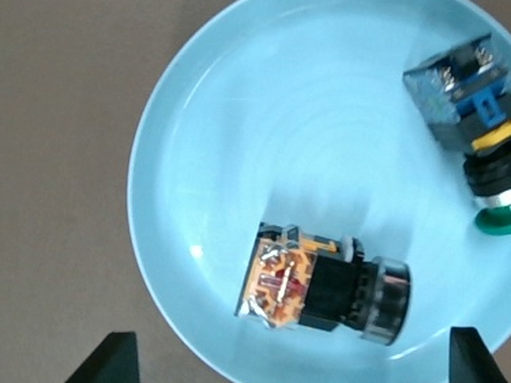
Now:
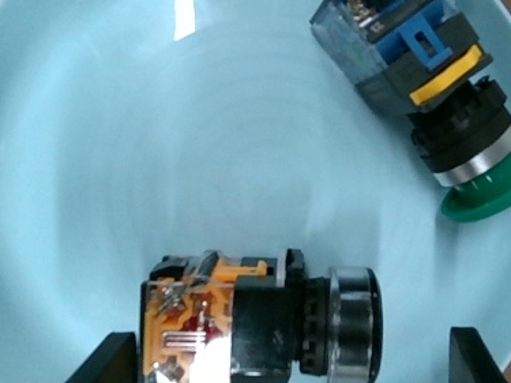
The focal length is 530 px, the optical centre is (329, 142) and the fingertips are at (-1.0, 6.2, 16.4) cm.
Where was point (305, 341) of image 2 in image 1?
[355, 303]
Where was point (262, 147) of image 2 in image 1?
[351, 156]
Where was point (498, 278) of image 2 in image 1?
[503, 281]
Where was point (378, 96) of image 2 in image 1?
[445, 136]
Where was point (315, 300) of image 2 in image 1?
[366, 277]
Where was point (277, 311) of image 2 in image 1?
[341, 278]
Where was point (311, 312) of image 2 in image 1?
[362, 284]
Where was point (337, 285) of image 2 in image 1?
[383, 271]
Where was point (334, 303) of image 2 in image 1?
[379, 282]
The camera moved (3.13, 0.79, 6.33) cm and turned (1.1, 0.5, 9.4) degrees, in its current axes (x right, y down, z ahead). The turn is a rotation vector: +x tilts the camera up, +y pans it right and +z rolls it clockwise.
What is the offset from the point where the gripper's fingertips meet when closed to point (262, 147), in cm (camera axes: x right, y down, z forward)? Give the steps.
Match in image 1: (351, 156)
Lens distortion: small
Corrected for the turn = (351, 156) rotated by (-1.1, -0.5, -9.4) degrees = (349, 163)
Disparity in x = 349 − 262 = 87 px
Pixels from centre = 349 − 329 = 20 px
Depth = (focal length × move right − pixels from centre × move ahead) / disparity = (530 × 3.13 − 20 × 6.33) / 87 = (1658.9 − 126.6) / 87 = 1532.3 / 87 = 17.6 cm
Right of the camera = (x − centre x) × depth / focal length = (262 − 329) × 17.6 / 530 = -2.2 cm
Down from the camera = (y − centre y) × depth / focal length = (147 − 142) × 17.6 / 530 = 0.2 cm
Offset = (right, down, depth) − fingertips = (-2.2, 0.2, 17.6) − (-1.0, 6.2, 16.4) = (-1.2, -6.0, 1.2) cm
Between the fingers? no
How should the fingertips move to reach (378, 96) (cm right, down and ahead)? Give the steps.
Match in image 1: (445, 136)
Lens distortion: small
Corrected for the turn = (445, 136) rotated by (-1.1, -0.5, -9.4) degrees = (438, 128)
Disparity in x = 438 − 378 = 60 px
Pixels from centre = 438 − 329 = 109 px
Depth = (focal length × move right − pixels from centre × move ahead) / disparity = (530 × 3.13 − 109 × 6.33) / 60 = (1658.9 − 689.97) / 60 = 968.93 / 60 = 16.1 cm
Right of the camera = (x − centre x) × depth / focal length = (378 − 329) × 16.1 / 530 = 1.5 cm
Down from the camera = (y − centre y) × depth / focal length = (96 − 142) × 16.1 / 530 = -1.4 cm
Offset = (right, down, depth) − fingertips = (1.5, -1.4, 16.1) − (-1.0, 6.2, 16.4) = (2.5, -7.6, -0.3) cm
Between the fingers? no
